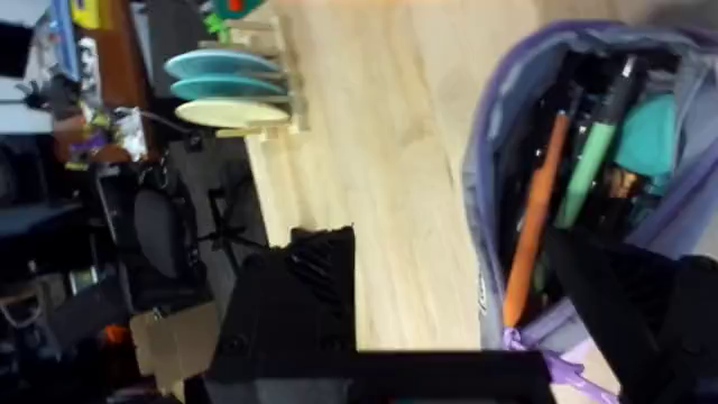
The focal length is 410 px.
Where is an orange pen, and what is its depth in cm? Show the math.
Location: (544, 174)
Edge pixels: (508, 325), (560, 111)
Size in the image = sqrt((560 - 508)^2 + (325 - 111)^2) = 220 px
True size: about 11.7 cm
Depth = focal length * true size / size in the image = 410 * 11.7 / 220 = 21.8 cm
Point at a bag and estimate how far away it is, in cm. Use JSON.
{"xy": [669, 230], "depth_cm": 19.9}
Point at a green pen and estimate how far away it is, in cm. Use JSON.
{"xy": [611, 111], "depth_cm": 20.5}
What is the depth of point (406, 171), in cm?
36.9
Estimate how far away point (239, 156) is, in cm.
237.5
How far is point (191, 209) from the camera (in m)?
3.040
